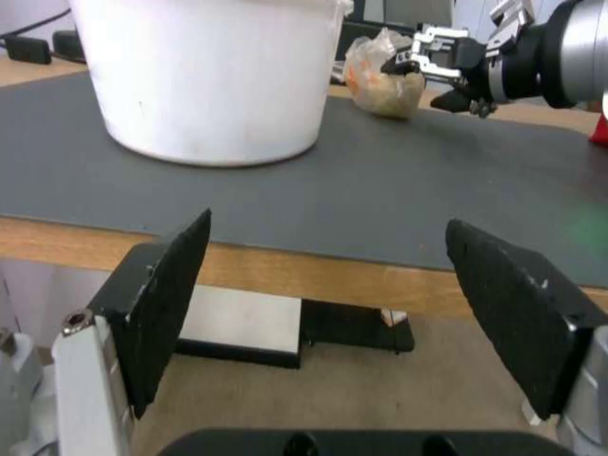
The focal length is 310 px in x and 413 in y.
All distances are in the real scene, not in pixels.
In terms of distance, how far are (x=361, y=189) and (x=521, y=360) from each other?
16.1cm

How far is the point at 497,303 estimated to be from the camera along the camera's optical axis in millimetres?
90

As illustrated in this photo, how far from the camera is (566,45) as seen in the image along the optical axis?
27.1 centimetres

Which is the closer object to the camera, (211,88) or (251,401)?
(211,88)

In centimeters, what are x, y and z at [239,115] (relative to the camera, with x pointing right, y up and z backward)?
(-4.6, 6.1, -22.1)

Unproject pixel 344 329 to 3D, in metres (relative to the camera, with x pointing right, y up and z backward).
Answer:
(0.169, -0.310, -1.274)

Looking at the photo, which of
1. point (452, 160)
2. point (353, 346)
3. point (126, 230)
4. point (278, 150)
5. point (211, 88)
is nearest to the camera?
point (126, 230)

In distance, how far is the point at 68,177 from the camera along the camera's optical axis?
20.4 centimetres

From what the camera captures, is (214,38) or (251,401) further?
(251,401)

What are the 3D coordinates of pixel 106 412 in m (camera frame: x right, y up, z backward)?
(-0.039, -0.027, -0.059)

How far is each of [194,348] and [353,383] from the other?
0.594m

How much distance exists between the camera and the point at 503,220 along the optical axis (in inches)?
8.57

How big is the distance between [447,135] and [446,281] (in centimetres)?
27.7

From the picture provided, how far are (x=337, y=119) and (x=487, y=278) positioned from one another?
322 mm

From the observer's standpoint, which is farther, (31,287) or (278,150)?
(31,287)

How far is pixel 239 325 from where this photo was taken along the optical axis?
114.3cm

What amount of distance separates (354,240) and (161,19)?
0.498ft

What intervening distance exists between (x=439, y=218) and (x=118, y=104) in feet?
0.777

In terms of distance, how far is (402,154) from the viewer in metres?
0.310

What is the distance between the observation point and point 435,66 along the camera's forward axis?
35.9cm

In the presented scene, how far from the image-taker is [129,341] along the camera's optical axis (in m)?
0.077

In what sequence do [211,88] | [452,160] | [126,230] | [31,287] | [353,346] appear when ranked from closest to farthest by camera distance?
[126,230]
[211,88]
[452,160]
[31,287]
[353,346]

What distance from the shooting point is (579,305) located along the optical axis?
0.232 feet
